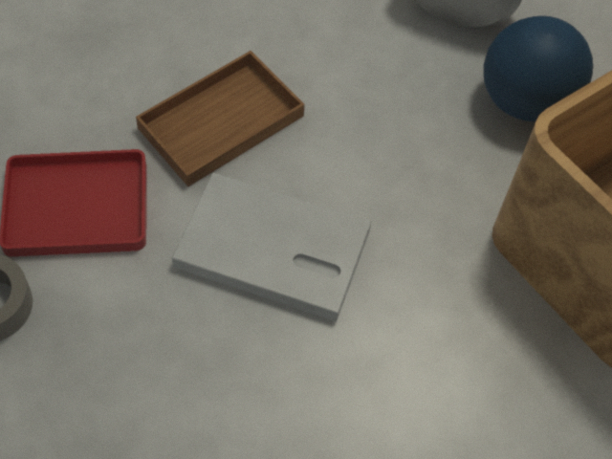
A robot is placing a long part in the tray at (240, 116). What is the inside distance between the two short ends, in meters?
0.09 meters
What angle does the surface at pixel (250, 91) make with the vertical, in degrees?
90°
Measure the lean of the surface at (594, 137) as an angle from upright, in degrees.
0°
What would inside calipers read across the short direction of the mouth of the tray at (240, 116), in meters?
0.06 meters
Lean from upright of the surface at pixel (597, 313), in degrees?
0°
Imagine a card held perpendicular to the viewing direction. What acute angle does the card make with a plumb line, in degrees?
58°
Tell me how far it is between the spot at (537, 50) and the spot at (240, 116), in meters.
0.19 meters
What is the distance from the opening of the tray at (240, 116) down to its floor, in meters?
0.01 meters
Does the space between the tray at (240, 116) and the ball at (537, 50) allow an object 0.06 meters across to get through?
Yep
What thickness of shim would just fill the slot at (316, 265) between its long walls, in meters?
0.01 meters
